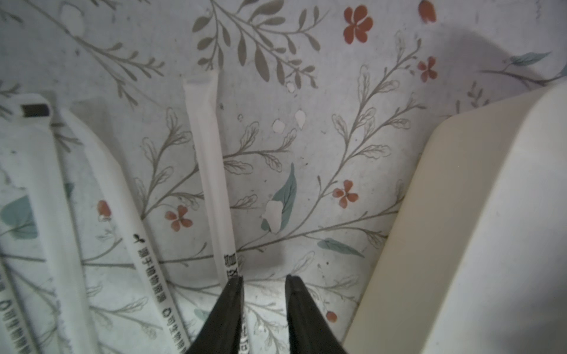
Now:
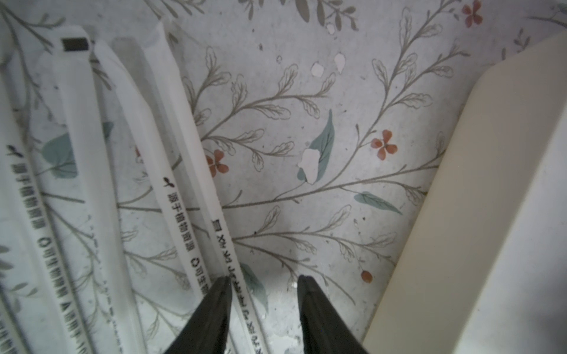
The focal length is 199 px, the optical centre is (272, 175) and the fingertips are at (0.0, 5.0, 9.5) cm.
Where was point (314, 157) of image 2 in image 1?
[277, 209]
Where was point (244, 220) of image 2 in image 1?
[209, 270]
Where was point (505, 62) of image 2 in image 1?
[458, 116]
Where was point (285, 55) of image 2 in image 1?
[246, 113]
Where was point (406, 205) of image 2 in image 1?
[368, 249]
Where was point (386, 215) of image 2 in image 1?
[349, 258]
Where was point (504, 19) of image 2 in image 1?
[458, 74]
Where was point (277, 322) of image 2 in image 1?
out of view
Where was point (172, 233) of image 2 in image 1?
[144, 286]
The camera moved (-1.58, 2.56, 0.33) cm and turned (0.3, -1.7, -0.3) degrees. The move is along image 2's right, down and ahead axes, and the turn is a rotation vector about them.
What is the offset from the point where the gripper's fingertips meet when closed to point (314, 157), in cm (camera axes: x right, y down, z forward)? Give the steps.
Same point in image 1: (277, 209)
Lens distortion: small
With the camera's turn undone = (277, 209) rotated by (-0.3, 1.7, 0.3) degrees = (283, 210)
Disparity in y = 210 - 157 = 53 px
Pixels from centre = 210 - 175 = 35 px
Depth = (focal length × move down - pixels from centre × move ahead) / disparity = (199 × 2.56 - 35 × 0.33) / 53 = (509.44 - 11.55) / 53 = 497.89 / 53 = 9.4 cm
Right of the camera = (x - centre x) × depth / focal length = (314 - 272) × 9.4 / 199 = 2.0 cm
Down from the camera = (y - centre y) × depth / focal length = (157 - 175) × 9.4 / 199 = -0.9 cm
From the fingertips = (right, down, depth) - fingertips = (2.0, -0.9, 9.4) - (0.0, 5.0, 9.5) = (2.0, -5.9, -0.1) cm
Is that point where the fingertips would close? no
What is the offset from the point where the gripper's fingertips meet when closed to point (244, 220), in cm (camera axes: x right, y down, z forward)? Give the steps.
Same point in image 1: (209, 270)
Lens distortion: small
With the camera's turn undone = (209, 270) rotated by (-0.3, 1.7, 0.3) degrees = (215, 270)
Disparity in y = 270 - 220 = 50 px
Pixels from centre = 270 - 175 = 95 px
Depth = (focal length × move down - pixels from centre × move ahead) / disparity = (199 × 2.56 - 95 × 0.33) / 50 = (509.44 - 31.35) / 50 = 478.09 / 50 = 9.6 cm
Right of the camera ≈ -1.3 cm
Down from the camera ≈ 2.0 cm
From the fingertips = (right, down, depth) - fingertips = (-1.3, 2.0, 9.6) - (0.0, 5.0, 9.5) = (-1.3, -3.0, 0.1) cm
Is that point where the fingertips would close? no
